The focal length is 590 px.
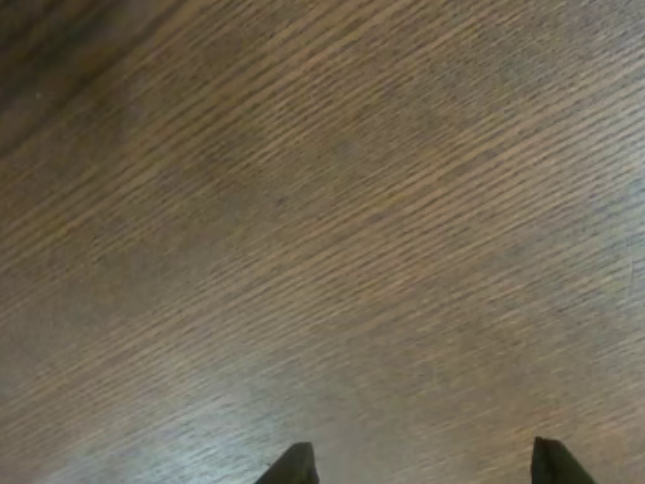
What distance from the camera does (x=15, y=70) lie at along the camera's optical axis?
176 millimetres

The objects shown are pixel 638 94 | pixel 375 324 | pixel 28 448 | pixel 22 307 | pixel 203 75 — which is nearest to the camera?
pixel 638 94

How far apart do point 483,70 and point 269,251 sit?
8.2cm

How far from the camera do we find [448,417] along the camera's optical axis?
0.653 ft

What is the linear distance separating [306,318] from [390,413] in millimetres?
46

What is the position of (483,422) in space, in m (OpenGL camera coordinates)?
(0.056, -0.063, -0.198)

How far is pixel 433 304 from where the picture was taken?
0.595 feet

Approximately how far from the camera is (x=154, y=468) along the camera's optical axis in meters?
0.23

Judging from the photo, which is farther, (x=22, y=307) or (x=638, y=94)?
(x=22, y=307)

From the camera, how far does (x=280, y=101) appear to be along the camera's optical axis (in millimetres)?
165

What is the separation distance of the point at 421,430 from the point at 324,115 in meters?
0.11

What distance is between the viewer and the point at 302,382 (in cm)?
20.4

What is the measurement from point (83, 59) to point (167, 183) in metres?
0.04

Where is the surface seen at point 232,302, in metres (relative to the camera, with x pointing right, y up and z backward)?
(-0.027, -0.019, -0.195)

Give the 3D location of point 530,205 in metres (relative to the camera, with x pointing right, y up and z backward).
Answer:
(0.060, 0.010, -0.163)

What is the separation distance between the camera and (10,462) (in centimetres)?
24.4

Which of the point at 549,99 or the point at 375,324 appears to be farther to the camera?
the point at 375,324

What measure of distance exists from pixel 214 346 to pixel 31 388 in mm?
73

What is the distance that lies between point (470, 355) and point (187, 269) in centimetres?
9.4

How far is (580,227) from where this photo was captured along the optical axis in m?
0.16

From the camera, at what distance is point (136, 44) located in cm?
16.6

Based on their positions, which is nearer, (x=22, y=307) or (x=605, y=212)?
(x=605, y=212)

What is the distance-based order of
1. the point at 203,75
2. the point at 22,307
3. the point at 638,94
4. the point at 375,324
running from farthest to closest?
the point at 22,307 → the point at 375,324 → the point at 203,75 → the point at 638,94
